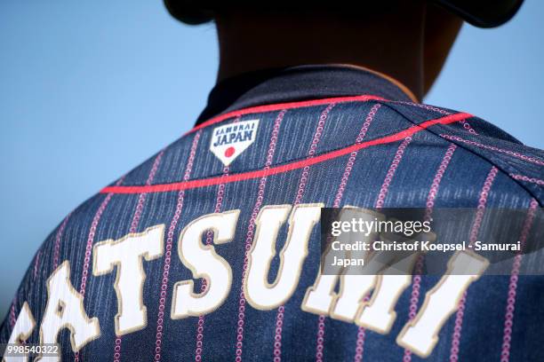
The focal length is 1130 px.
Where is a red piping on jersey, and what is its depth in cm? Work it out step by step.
Pixel: (284, 166)
Edges: (100, 192), (471, 115)
Apparent size = √((471 - 100)² + (192 - 115)²) = 379 px
True size ≈ 24.7 cm
Distance from the camera = focal length · true size / apparent size = 1130 · 24.7 / 379 = 73.6 cm
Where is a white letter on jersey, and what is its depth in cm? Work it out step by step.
Pixel: (348, 283)
Edges: (329, 314), (369, 210)
Apparent size = √((369 - 329)² + (314 - 210)²) = 111 px
True size ≈ 6.7 cm
Distance from the camera = focal length · true size / apparent size = 1130 · 6.7 / 111 = 68.2 cm
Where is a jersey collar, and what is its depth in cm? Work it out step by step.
Pixel: (300, 88)
Edges: (208, 97), (407, 88)
Apparent size = √((407 - 208)² + (97 - 88)²) = 199 px
True size ≈ 13.5 cm
Distance from the camera = focal length · true size / apparent size = 1130 · 13.5 / 199 = 76.7 cm
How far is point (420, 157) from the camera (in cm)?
68.1
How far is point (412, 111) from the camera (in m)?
0.713
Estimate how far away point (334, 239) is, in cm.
68.8
